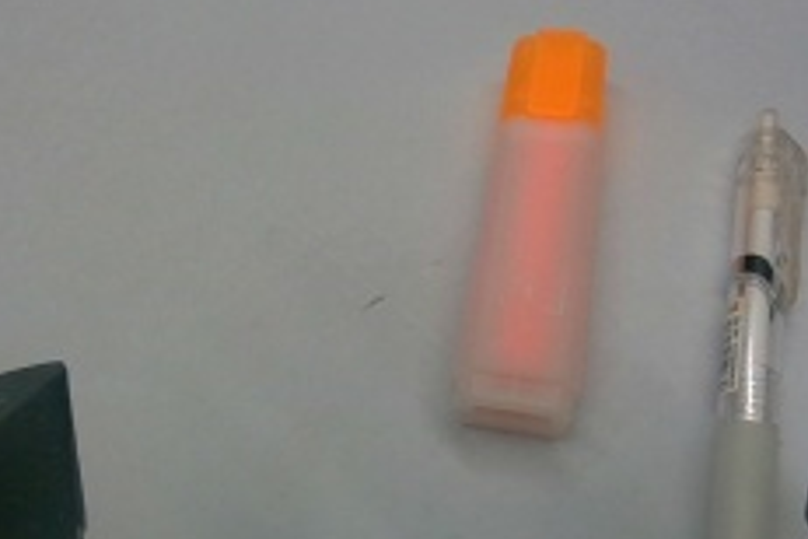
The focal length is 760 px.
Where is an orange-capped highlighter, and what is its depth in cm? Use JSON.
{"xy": [519, 372], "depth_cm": 15.1}
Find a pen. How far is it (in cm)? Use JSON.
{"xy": [771, 162], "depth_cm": 19.2}
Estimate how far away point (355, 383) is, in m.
0.167
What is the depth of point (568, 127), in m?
0.184
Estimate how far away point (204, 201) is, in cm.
20.0
